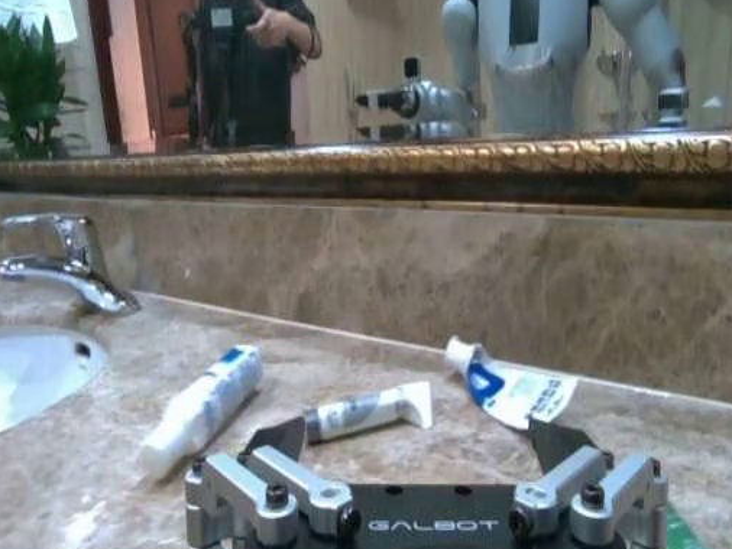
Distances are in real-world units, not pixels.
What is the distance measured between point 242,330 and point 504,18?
0.942 meters

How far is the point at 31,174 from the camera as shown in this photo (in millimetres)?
967

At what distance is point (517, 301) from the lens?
483 millimetres

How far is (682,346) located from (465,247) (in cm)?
21.5

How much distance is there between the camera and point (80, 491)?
383 millimetres

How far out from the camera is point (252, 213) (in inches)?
26.30

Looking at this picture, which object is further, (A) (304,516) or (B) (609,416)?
(B) (609,416)

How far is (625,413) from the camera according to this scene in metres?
0.399

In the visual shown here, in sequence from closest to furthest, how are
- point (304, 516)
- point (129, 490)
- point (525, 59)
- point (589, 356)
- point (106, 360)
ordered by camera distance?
point (304, 516), point (129, 490), point (589, 356), point (106, 360), point (525, 59)

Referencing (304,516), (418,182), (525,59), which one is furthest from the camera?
(525,59)

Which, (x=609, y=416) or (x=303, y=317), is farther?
(x=303, y=317)

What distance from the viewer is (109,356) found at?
2.027 feet

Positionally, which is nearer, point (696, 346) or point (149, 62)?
point (696, 346)

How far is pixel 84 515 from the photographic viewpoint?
360mm

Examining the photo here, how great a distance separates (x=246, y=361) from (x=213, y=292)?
11.73 inches

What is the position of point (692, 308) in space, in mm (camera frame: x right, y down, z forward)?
(287, 22, 397)

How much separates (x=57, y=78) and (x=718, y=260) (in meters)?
1.547

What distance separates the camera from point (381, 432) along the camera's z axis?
413 millimetres

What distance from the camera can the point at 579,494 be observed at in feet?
0.427

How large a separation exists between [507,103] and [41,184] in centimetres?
108.0

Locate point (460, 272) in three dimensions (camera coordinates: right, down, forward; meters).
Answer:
(0.104, -0.002, 0.511)

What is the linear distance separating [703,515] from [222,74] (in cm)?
175.2

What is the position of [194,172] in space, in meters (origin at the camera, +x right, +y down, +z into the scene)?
(-0.251, -0.112, 0.707)
